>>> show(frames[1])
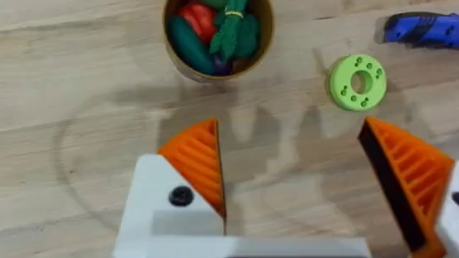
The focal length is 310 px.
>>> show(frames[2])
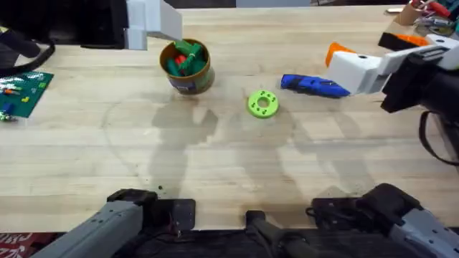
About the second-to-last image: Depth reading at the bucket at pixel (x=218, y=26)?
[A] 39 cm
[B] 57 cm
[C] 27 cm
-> [A] 39 cm
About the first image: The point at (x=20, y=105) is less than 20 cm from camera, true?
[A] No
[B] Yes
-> [A] No
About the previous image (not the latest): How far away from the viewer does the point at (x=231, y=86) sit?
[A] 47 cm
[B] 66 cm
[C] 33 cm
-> [A] 47 cm
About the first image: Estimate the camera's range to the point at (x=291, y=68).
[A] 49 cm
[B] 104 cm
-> [A] 49 cm
